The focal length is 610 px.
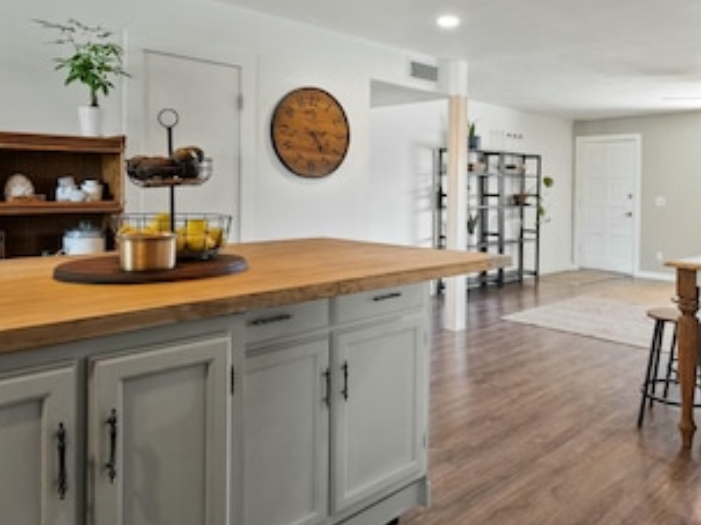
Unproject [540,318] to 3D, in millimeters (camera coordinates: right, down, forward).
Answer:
(1810, 504, 5571)

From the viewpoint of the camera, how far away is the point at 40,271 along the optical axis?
1.79 metres

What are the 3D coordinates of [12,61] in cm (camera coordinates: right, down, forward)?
(-162, -101, 322)

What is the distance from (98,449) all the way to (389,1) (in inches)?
117

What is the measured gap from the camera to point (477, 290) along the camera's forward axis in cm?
709

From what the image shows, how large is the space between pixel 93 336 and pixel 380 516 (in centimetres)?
133

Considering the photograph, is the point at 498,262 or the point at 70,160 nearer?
the point at 498,262

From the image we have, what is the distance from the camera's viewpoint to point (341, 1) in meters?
3.52

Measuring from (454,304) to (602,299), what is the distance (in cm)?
230

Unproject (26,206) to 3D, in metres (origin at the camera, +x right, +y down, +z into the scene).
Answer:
(-1.43, -0.28, 3.04)

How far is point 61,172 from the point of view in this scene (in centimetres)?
338

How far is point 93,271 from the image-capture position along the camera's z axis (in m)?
1.66

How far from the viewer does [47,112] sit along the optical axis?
3.32 metres

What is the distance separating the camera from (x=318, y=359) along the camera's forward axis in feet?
6.25

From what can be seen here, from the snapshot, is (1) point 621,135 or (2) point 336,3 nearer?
(2) point 336,3

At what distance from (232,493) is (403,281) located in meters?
0.65

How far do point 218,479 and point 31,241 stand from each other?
2.35 m

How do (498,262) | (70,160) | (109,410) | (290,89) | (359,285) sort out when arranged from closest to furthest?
1. (109,410)
2. (359,285)
3. (498,262)
4. (70,160)
5. (290,89)

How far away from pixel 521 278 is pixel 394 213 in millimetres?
2126

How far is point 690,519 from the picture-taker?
2203 millimetres

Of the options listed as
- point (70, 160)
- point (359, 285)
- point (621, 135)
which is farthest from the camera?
point (621, 135)

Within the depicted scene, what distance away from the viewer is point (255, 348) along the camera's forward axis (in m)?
1.77

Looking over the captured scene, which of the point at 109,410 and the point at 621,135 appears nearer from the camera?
the point at 109,410
